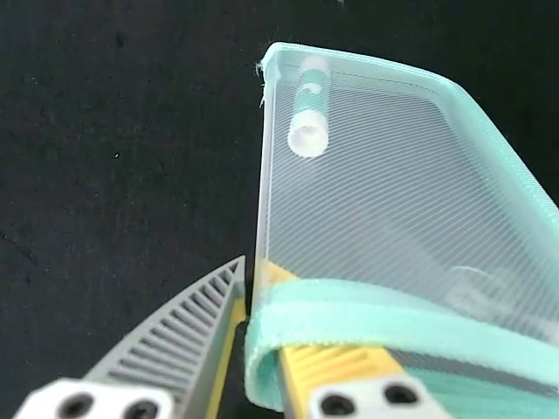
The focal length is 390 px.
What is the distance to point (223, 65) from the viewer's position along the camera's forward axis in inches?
10.78

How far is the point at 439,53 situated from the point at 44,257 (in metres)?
0.31

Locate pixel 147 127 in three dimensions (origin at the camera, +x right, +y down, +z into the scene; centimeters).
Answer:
(-9.3, -5.6, 27.7)

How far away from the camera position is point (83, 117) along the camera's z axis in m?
0.28

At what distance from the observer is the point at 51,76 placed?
0.28m

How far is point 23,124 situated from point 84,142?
4.5cm

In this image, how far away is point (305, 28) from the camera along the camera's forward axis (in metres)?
0.27

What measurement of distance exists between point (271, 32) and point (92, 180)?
0.16 meters

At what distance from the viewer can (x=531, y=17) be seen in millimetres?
272

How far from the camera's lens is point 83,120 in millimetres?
277

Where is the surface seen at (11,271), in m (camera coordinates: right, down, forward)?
(-0.194, 0.046, 0.285)

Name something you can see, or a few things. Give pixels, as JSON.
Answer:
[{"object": "pouch", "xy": [385, 201]}]

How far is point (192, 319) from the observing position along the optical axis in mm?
106

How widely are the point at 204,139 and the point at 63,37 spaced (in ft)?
0.39

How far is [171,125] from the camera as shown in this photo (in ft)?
0.91
